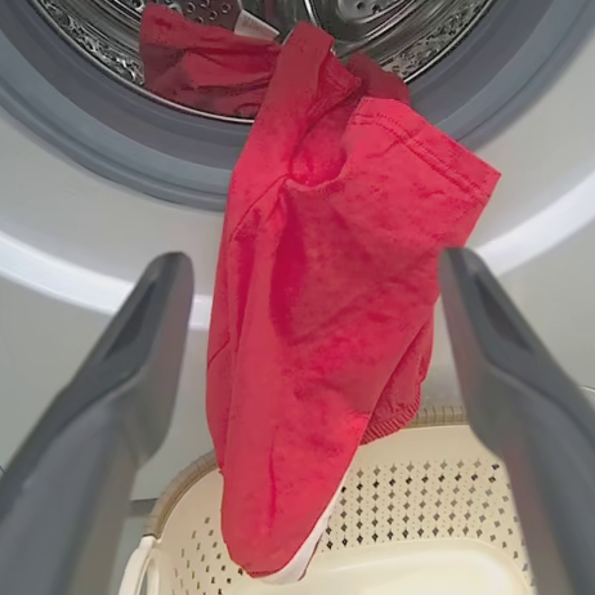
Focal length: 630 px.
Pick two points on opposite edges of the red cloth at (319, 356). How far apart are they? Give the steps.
True span ≈ 28.3 cm
Endpoints: (265, 574), (390, 75)
Span in pixels = √((390 − 265)² + (574 − 75)²) = 514 px
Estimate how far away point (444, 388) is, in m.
0.418
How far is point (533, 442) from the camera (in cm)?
6.9
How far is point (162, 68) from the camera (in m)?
0.392
